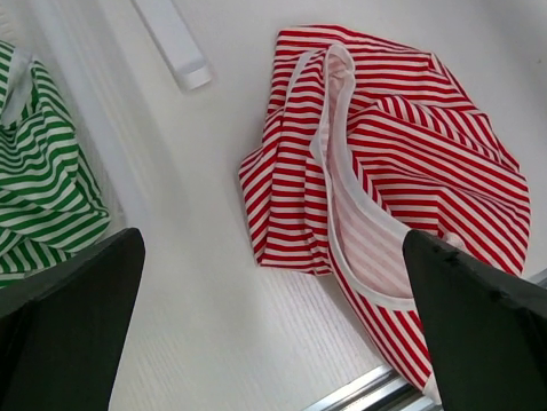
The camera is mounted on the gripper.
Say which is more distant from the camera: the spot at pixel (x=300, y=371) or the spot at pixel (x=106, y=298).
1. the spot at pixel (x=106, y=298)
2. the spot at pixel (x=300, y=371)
2
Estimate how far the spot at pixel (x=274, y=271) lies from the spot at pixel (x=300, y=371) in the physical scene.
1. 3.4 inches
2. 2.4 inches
1
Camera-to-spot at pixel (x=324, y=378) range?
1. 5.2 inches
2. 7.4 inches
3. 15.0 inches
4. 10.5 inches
3
